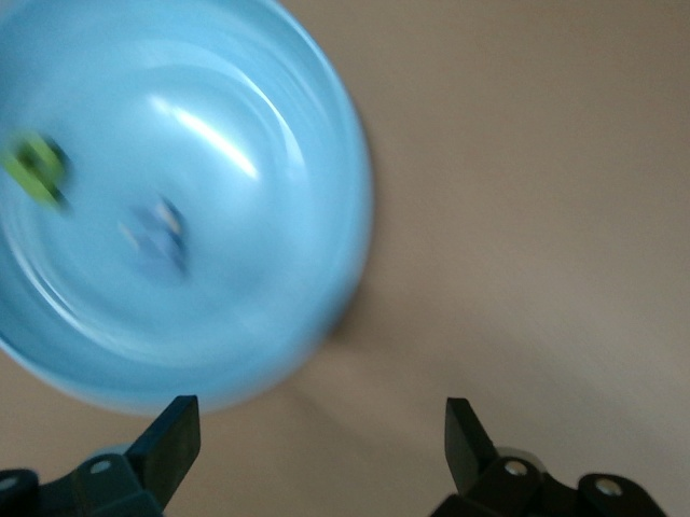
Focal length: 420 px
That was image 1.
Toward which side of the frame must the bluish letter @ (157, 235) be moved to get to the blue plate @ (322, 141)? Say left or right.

right

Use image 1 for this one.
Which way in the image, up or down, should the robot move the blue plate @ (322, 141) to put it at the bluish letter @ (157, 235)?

down

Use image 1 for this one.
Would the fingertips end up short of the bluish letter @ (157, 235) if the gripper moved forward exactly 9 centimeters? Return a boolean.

False

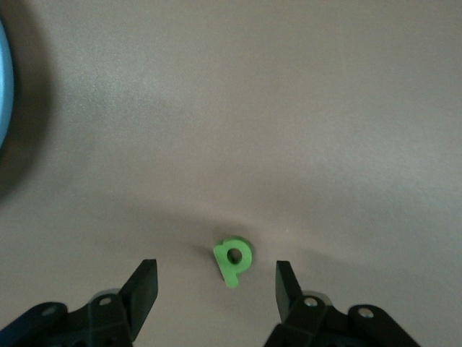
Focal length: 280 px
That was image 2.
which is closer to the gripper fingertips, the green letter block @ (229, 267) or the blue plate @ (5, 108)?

green letter block

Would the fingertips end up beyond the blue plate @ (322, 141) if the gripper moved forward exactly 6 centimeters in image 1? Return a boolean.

True

